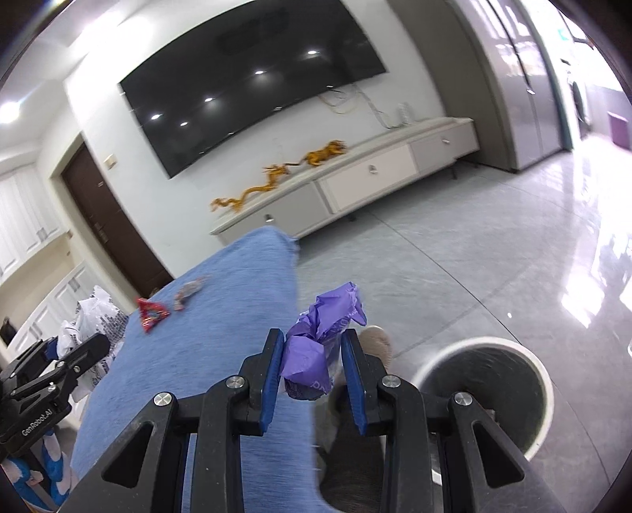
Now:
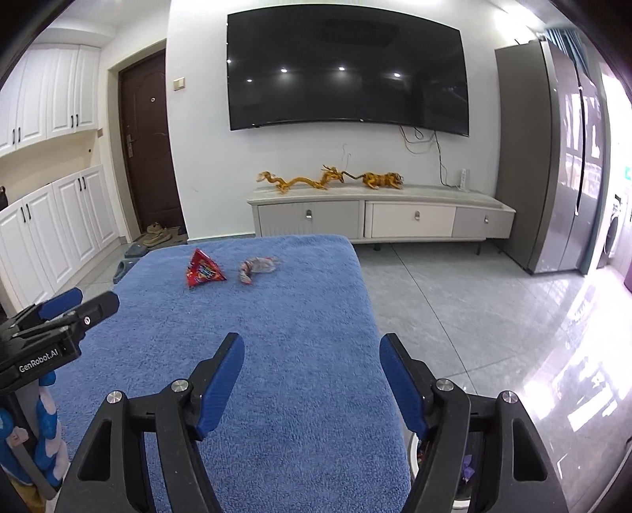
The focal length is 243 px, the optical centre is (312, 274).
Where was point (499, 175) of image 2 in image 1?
[439, 94]
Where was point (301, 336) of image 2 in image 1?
[210, 339]
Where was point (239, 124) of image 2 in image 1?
[176, 169]
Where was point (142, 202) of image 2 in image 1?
[135, 276]
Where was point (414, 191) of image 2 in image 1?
[360, 148]
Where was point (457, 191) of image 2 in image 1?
[404, 128]
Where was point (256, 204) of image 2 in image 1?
[218, 232]
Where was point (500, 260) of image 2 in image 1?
[479, 173]
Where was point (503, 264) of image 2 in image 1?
[484, 176]
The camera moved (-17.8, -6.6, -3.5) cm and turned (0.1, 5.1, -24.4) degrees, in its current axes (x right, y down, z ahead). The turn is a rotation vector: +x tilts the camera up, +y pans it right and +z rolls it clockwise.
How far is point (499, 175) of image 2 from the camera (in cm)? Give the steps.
Same point in image 1: (439, 94)
Lens distortion: too large to triangulate
Depth by eye: about 138.5 cm
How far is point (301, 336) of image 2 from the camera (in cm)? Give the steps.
Same point in image 1: (210, 339)
Lens distortion: too large to triangulate
Depth by eye: about 33.0 cm
